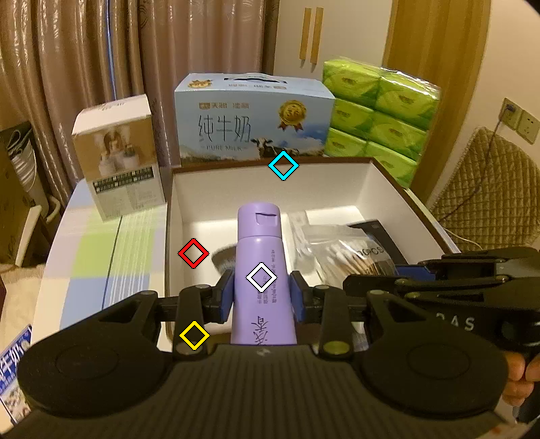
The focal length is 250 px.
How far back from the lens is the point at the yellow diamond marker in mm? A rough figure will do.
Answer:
about 66mm
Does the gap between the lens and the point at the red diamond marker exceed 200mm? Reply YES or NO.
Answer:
YES
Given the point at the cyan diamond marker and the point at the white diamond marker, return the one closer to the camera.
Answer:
the point at the white diamond marker
